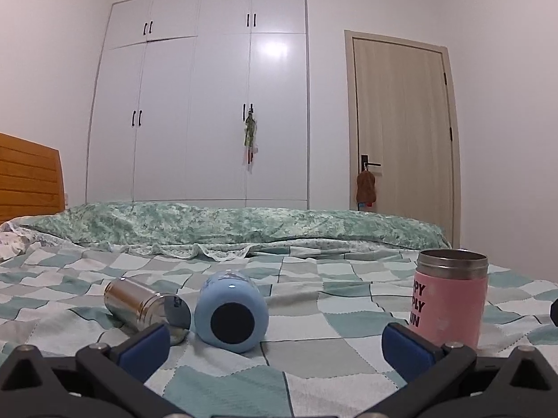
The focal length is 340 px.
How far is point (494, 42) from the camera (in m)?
1.70
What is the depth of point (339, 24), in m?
2.29
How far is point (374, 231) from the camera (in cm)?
120.0
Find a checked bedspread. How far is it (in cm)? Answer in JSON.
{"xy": [323, 325], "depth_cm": 45.3}
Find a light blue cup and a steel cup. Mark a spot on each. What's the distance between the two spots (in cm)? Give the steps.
Light blue cup: at (232, 312), depth ~ 34.9 cm
Steel cup: at (145, 303), depth ~ 36.1 cm
Offset in the image plane ~ 10.5 cm
Depth offset = 36.1 - 34.9 = 1.2 cm
Straight-line distance = sqrt(offset in the image plane**2 + depth offset**2) = sqrt(10.5**2 + 1.2**2) = 10.6 cm
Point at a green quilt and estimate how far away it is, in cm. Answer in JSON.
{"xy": [234, 223], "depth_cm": 125.3}
